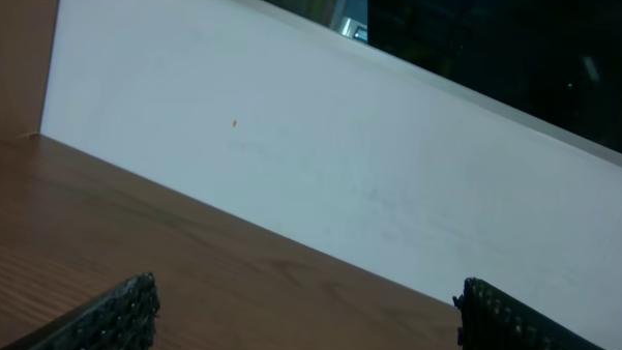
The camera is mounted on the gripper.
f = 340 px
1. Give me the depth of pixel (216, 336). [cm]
37.8
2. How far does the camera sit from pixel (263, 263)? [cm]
53.9
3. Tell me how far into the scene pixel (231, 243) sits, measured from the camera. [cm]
55.3
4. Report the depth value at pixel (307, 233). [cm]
63.9
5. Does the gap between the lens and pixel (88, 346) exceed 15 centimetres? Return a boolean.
False
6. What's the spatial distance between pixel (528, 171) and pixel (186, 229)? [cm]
58.6
